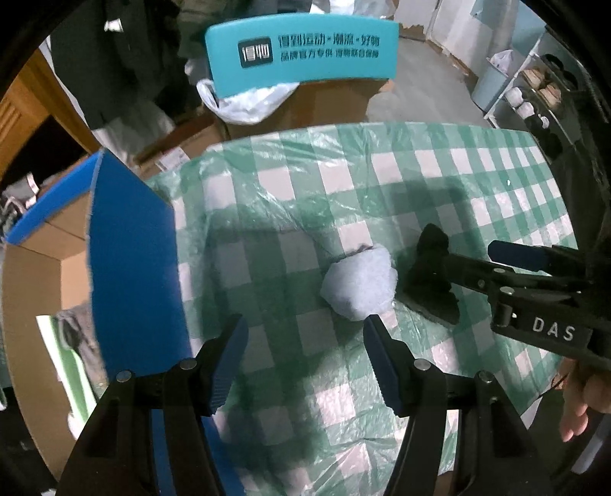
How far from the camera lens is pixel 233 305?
6.95 inches

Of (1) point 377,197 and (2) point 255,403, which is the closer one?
(2) point 255,403

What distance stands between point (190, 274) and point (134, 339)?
9.1 centimetres

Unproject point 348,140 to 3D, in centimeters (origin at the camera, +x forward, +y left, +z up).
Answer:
(21.9, -4.6, 12.1)

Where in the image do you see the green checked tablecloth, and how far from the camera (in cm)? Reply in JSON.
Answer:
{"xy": [306, 198], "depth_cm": 21.0}

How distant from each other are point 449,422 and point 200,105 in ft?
2.889

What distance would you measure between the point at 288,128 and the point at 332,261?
0.378 m

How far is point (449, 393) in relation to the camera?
61mm

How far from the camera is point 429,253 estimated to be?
18.2cm

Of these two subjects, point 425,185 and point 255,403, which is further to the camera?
point 425,185

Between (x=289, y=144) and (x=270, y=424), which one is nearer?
(x=270, y=424)

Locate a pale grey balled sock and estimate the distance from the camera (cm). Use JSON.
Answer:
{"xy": [359, 286], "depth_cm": 15.9}

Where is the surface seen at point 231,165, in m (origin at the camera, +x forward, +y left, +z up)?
(0.202, 0.069, 0.086)

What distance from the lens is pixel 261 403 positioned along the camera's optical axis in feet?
0.520

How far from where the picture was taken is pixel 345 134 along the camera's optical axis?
8.60 inches

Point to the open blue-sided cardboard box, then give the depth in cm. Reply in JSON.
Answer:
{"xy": [130, 275], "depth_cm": 11.5}

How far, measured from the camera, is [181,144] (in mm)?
467

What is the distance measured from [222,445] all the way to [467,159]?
423 millimetres

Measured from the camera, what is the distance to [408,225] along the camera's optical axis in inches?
8.55

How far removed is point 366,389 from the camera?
0.176m
